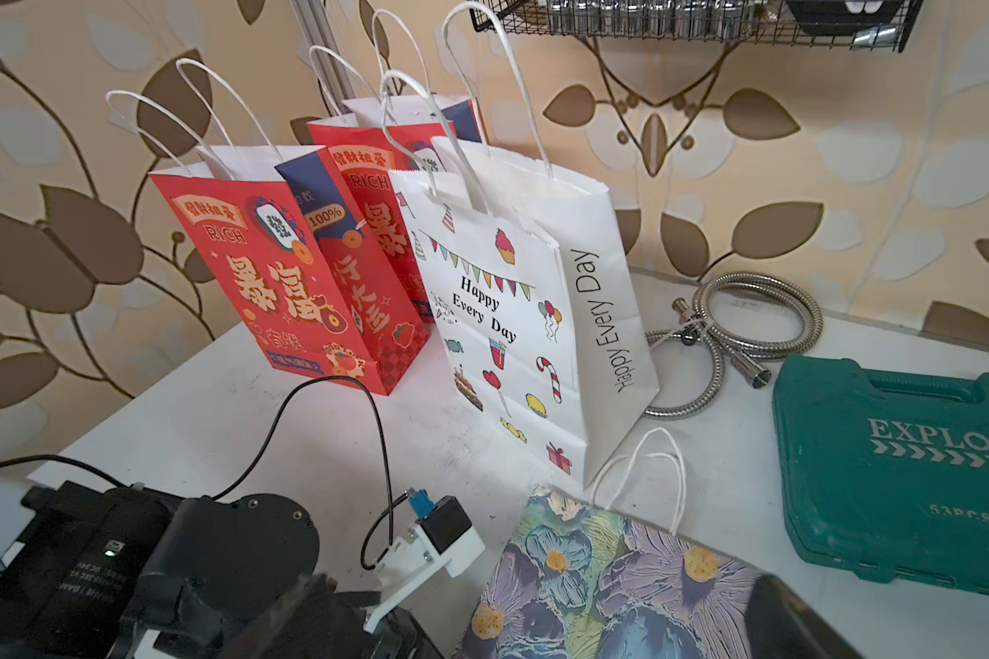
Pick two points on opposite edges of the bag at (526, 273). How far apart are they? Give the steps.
True size ≈ 29.1 cm
Opposite edges: (486, 145), (591, 478)
Apparent size = √((591 - 486)² + (478 - 145)²) = 349 px
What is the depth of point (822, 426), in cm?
39.0
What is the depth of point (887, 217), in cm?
51.9
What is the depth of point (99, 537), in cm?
22.8
